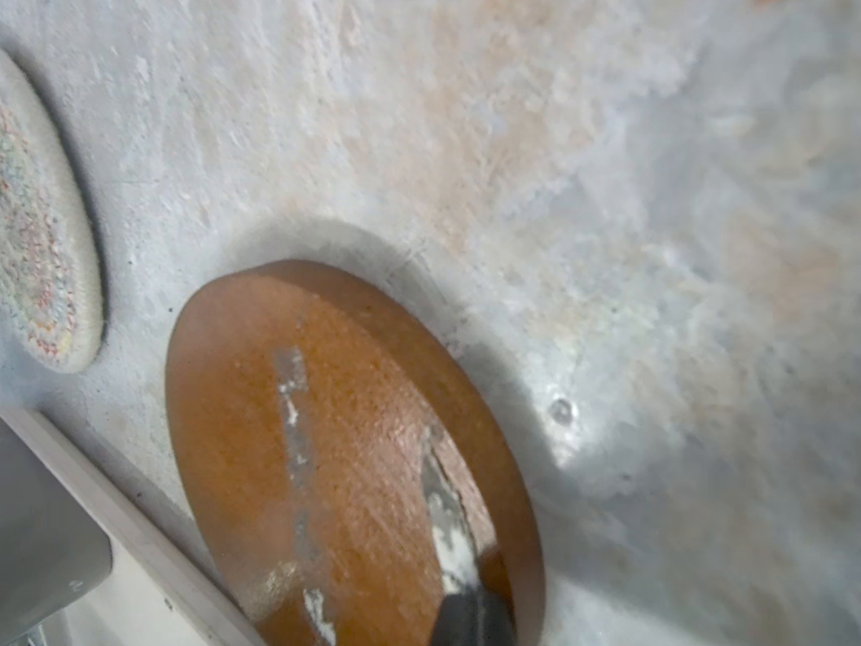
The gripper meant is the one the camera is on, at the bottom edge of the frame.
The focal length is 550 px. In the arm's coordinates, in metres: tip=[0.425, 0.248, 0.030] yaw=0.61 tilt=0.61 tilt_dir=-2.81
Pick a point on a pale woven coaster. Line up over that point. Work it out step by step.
Pale woven coaster: at (26, 219)
Where the gripper would land: (507, 569)
Error right in the image: about -0.178 m
Error up in the image: about 0.050 m
Image right, in the arm's axes = (cos(yaw), sin(yaw)) = (cos(0.61), sin(0.61)) = (0.820, 0.573)
Image up, in the arm's axes = (-sin(yaw), cos(yaw)) = (-0.573, 0.820)
Move = error right * image right + error up * image up = -0.178 * (0.820, 0.573) + 0.050 * (-0.573, 0.820) = (-0.175, -0.061) m
New position = tip + move = (0.425, 0.248) + (-0.175, -0.061) = (0.250, 0.187) m
Length of the move = sqrt((-0.175)^2 + (-0.061)^2) = 0.185 m
Lined up already (within 0.02 m)? 0.185 >= 0.02, so no
